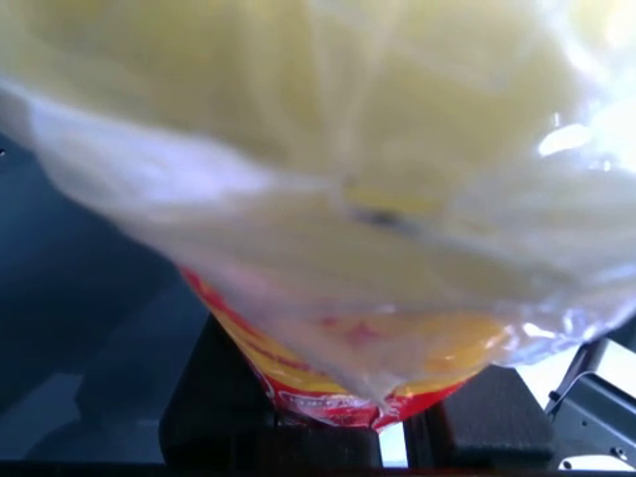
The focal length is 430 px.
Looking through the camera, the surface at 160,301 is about 0.27 metres away.
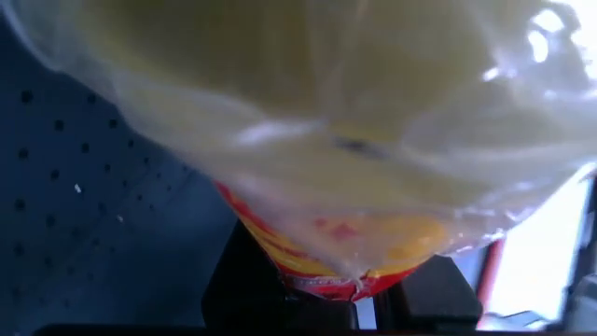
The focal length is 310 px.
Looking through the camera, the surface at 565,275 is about 0.42 metres away.
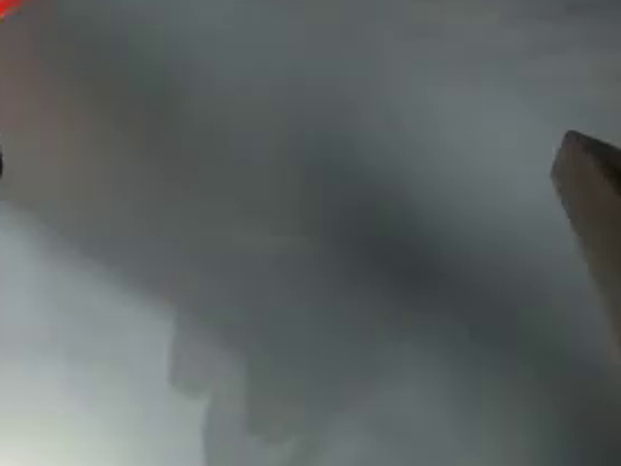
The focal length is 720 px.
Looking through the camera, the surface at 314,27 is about 0.33 metres away.
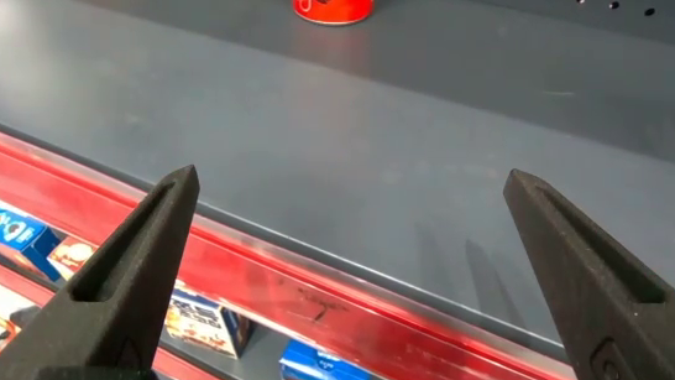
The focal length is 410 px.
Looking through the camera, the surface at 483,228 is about 0.19 metres away.
